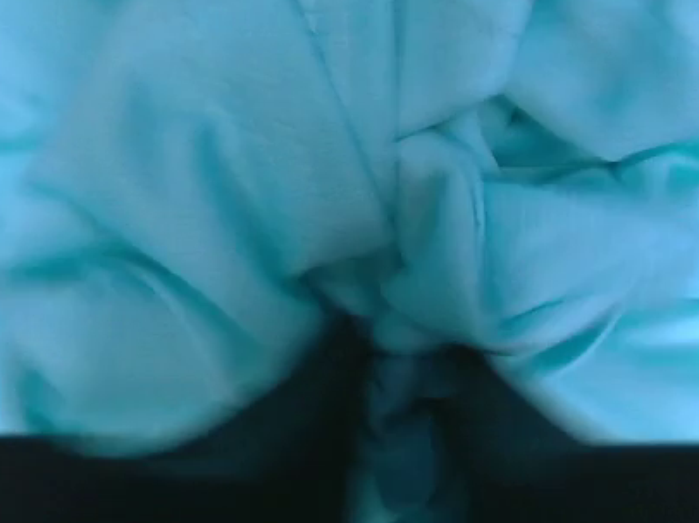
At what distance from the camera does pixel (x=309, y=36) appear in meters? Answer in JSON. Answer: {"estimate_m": 0.113}
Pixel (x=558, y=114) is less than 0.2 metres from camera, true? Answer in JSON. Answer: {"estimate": true}
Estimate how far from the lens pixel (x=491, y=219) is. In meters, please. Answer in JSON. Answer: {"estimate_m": 0.112}
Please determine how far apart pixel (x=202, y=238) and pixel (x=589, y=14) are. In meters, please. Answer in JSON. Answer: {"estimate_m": 0.077}
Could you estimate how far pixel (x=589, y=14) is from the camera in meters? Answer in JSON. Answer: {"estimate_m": 0.109}
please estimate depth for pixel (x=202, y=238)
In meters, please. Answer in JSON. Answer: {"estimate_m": 0.122}
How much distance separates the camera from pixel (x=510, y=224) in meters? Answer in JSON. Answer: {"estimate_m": 0.112}
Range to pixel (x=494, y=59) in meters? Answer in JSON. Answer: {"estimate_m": 0.109}
